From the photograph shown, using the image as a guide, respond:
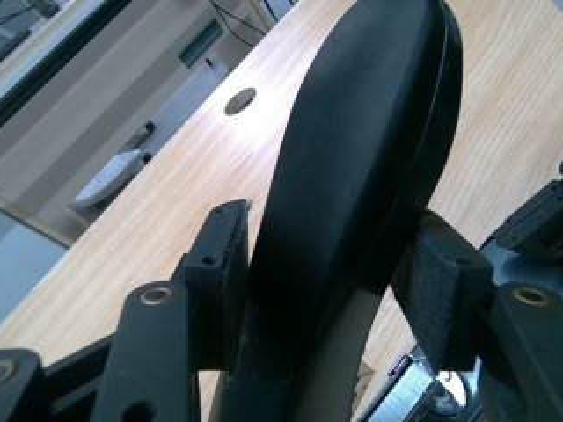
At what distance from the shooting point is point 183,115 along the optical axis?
2045 mm

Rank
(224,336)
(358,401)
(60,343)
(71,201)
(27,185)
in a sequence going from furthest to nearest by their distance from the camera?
(71,201)
(27,185)
(60,343)
(358,401)
(224,336)

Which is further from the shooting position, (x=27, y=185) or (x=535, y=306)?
(x=27, y=185)

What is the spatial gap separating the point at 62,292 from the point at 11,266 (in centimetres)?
104.6

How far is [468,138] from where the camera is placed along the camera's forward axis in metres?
0.274

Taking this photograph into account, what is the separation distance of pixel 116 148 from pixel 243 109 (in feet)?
3.787

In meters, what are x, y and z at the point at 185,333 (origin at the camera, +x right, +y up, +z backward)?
(-0.015, -0.019, -0.060)

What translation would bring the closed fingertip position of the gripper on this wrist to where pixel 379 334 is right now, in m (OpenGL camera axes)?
(0.049, -0.066, -0.113)

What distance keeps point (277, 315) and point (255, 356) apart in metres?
0.011

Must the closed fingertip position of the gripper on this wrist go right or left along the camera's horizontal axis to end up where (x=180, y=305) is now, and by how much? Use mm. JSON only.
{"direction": "left", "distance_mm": 27}

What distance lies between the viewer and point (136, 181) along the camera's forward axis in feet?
1.692

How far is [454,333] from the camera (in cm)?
7.4

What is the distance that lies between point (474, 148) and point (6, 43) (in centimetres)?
190.6

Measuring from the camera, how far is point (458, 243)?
0.259ft

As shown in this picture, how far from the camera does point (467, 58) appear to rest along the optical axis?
32.2 centimetres

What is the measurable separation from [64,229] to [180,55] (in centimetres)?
81.1

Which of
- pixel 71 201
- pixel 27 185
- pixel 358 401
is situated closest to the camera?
pixel 358 401

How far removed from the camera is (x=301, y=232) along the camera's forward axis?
0.082 metres

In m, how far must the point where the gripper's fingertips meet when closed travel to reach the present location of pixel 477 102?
0.241

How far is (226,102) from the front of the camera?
517mm

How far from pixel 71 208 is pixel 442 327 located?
2.039m

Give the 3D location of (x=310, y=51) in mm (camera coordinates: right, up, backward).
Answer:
(36, 199, -476)

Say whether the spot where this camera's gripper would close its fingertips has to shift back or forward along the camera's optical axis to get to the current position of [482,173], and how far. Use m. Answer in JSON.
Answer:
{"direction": "forward", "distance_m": 0.139}

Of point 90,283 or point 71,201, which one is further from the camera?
point 71,201

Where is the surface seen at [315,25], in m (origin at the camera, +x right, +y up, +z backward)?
(0.046, 0.250, -0.513)

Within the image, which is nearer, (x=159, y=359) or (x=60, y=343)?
(x=159, y=359)

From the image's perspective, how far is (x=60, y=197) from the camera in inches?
53.80
